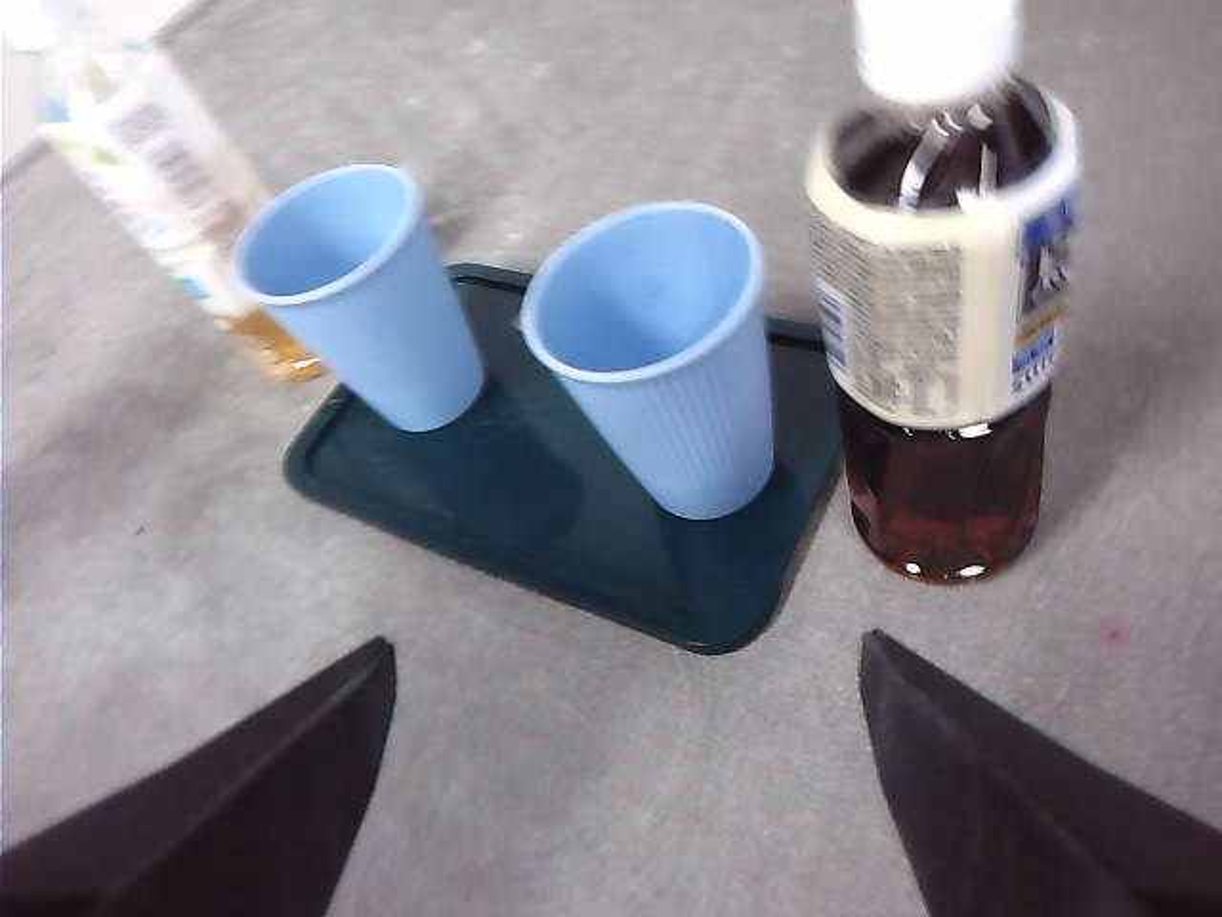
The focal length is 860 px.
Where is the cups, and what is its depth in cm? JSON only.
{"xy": [365, 298], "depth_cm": 34.3}
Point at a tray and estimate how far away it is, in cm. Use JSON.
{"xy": [556, 497], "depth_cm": 37.8}
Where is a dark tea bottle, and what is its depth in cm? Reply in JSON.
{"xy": [934, 325], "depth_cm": 21.0}
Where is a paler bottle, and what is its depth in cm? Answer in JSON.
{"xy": [161, 180], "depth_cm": 36.9}
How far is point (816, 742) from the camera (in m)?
0.292
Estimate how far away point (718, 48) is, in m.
0.547
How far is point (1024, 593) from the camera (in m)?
0.301
